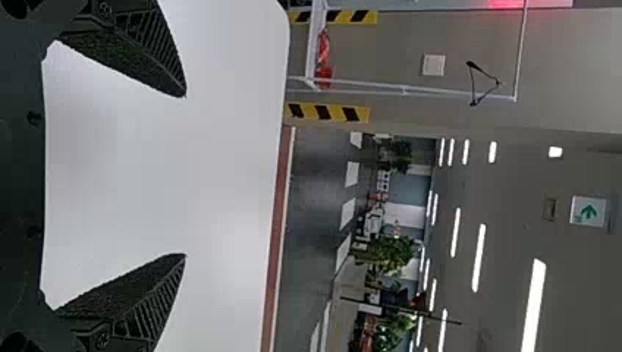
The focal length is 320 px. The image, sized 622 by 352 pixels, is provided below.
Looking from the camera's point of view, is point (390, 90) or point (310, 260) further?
point (310, 260)

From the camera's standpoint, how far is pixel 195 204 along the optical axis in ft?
1.266

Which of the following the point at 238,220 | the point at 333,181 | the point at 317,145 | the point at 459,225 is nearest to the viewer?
the point at 238,220

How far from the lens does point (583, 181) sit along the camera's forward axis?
2929 millimetres

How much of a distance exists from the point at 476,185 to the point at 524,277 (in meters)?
3.197

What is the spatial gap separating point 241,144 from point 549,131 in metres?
1.993

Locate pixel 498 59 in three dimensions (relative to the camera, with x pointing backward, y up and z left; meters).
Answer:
(-1.836, 0.673, -1.089)

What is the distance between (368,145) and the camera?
33.338ft

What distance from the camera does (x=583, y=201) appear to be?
250.8 cm

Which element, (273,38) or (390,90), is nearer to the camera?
(273,38)

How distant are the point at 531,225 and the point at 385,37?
10.864 ft

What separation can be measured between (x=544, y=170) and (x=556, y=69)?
8.018 feet

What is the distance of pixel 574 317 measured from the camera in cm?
283.0

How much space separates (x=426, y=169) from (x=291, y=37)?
537.66 inches

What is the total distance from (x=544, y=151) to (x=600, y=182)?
46.21 inches

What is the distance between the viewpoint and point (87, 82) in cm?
24.4

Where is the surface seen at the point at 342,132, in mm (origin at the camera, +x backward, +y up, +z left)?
(-5737, 756, -565)

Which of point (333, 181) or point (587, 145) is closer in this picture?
point (587, 145)

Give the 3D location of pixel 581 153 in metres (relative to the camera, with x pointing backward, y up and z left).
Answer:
(-2.998, 0.204, -2.579)

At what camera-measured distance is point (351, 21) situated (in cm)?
204.8

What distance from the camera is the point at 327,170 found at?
4.948 m

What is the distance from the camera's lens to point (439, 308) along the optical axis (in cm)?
933.3

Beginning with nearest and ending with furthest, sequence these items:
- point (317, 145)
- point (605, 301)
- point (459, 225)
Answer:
point (605, 301)
point (317, 145)
point (459, 225)
